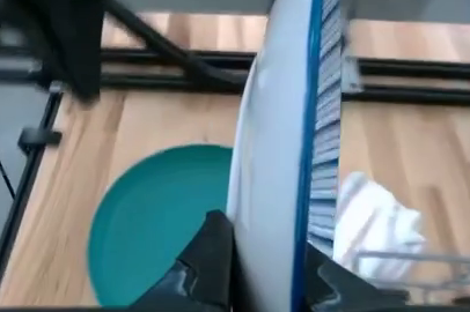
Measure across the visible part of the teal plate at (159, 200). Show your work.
Real span ≈ 21.6 cm
Opposite edges: (92, 280), (215, 145)
Span in pixels = √((215 - 92)² + (280 - 145)²) = 183 px
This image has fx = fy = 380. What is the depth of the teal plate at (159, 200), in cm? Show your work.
Depth = focal length × real span / span in pixels = 380 × 21.6 / 183 = 44.9 cm
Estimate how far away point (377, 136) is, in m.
0.532
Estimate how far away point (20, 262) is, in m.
0.442
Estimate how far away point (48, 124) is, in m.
0.548
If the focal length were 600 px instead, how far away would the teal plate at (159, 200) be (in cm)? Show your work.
Depth = focal length × real span / span in pixels = 600 × 21.6 / 183 = 70.8 cm
